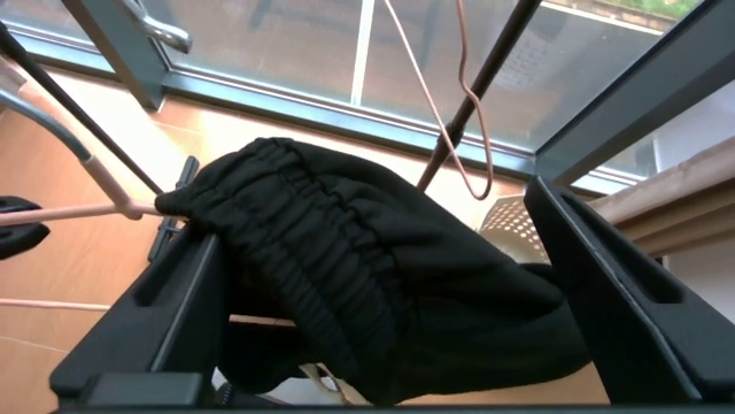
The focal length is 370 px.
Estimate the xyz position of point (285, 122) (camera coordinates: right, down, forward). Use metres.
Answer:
(-0.306, -0.328, 1.442)

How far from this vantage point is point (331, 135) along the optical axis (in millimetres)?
1445

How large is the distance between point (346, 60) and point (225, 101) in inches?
19.99

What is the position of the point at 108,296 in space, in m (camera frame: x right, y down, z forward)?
(-0.817, 0.286, 1.171)

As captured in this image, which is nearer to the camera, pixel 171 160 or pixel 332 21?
pixel 332 21

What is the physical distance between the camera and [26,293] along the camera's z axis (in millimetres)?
1143

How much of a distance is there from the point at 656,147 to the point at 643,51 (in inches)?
21.22

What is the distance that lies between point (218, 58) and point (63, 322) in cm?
101.4

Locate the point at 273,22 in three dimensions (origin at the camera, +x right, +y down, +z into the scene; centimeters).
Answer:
(-28.0, -57.3, 114.5)

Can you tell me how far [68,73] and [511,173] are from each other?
1.77 metres

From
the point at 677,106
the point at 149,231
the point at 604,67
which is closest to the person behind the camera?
the point at 677,106

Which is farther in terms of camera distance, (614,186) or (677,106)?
(614,186)

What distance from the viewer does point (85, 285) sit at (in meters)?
1.18

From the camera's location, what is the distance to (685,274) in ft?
4.02

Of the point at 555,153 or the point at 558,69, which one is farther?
the point at 555,153

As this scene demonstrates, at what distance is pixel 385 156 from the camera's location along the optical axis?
1444mm

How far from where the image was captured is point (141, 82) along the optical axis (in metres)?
1.27

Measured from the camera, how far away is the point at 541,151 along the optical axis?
1409 mm

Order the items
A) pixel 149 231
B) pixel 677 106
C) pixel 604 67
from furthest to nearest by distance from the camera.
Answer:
pixel 149 231, pixel 604 67, pixel 677 106

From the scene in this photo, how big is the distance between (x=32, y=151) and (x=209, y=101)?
2.072ft

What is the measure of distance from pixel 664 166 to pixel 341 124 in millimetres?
1165

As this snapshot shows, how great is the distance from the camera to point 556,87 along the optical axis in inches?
44.76

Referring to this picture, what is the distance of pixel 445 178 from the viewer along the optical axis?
4.735 ft
